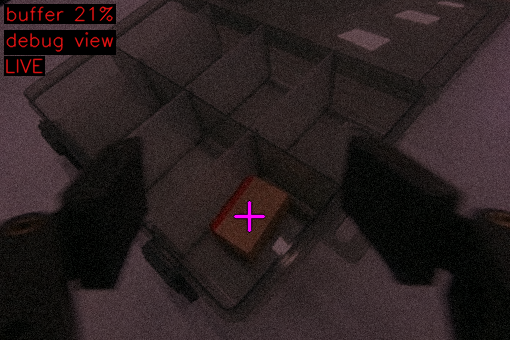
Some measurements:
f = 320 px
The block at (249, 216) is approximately 3 centimetres in width.
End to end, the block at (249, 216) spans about 4 centimetres.
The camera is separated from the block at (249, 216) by 15 centimetres.
